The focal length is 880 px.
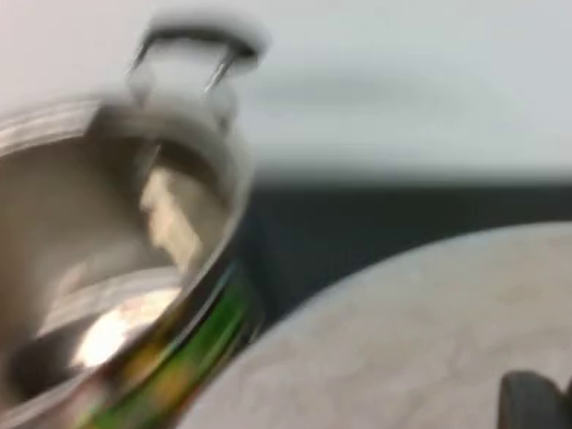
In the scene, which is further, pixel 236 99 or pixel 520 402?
pixel 236 99

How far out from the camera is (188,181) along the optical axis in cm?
45.0

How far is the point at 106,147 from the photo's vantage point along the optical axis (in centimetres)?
46.6

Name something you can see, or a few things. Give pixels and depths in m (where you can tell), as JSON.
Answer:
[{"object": "lid", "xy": [366, 399]}, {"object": "pot wall", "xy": [47, 253], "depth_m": 0.488}]

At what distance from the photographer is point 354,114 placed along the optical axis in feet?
1.828

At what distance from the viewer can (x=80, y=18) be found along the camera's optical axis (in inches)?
22.81

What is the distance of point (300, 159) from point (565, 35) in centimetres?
19.9

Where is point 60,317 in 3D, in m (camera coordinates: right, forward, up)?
(-0.121, 0.488, -0.055)

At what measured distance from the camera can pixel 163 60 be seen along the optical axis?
23.01 inches

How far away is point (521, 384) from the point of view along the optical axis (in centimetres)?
10.8

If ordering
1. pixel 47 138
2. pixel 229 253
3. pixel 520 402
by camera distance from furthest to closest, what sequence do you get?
1. pixel 47 138
2. pixel 229 253
3. pixel 520 402

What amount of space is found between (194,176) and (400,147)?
0.551ft

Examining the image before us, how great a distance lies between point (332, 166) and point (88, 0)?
18.8cm

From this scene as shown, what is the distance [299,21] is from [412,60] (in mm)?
72

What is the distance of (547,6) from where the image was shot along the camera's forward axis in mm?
465

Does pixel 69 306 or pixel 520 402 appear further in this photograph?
pixel 69 306

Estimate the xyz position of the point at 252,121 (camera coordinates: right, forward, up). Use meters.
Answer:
(-0.022, 0.591, 0.062)

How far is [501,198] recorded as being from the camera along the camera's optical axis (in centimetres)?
52.4
